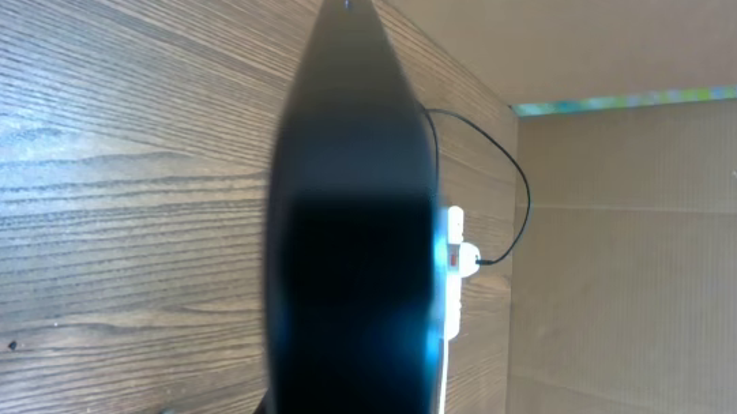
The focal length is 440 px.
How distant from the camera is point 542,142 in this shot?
1023mm

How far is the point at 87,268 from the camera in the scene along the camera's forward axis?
0.937 feet

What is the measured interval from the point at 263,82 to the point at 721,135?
86.7 centimetres

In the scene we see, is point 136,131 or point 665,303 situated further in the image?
point 665,303

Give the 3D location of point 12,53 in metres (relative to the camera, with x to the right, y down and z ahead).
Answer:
(-0.210, -0.091, 0.248)

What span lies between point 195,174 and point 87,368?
0.156m

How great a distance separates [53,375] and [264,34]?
0.317 meters

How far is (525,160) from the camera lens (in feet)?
3.418

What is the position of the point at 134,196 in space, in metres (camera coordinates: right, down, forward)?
(-0.168, -0.007, 0.310)

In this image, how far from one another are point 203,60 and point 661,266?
906mm

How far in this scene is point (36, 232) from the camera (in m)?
0.261

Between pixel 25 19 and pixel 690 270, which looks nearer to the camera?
pixel 25 19

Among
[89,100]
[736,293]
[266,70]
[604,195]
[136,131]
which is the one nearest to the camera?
[89,100]

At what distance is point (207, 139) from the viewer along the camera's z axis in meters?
0.359

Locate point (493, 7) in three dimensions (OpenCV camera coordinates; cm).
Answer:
(16.7, -26.6, 58.9)

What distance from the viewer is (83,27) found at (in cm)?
27.9

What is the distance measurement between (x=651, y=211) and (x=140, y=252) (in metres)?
0.926

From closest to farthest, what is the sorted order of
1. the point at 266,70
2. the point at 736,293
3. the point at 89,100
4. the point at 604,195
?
the point at 89,100 < the point at 266,70 < the point at 736,293 < the point at 604,195

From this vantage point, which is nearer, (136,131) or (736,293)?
(136,131)

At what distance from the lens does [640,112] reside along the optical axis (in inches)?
36.04

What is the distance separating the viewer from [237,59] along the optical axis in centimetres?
38.2

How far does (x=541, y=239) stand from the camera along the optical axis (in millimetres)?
1005

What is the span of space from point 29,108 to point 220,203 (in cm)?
15.1
